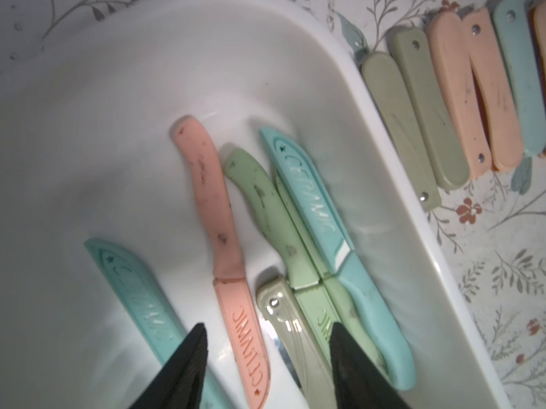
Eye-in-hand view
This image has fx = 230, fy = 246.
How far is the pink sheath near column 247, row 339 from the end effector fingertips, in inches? ~2 in.
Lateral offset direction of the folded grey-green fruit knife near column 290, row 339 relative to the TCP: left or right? Right.
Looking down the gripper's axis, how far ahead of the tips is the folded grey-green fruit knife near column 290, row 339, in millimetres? ~28 mm.
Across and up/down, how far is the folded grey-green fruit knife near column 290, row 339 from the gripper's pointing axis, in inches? 1 in right, then 2 in down.
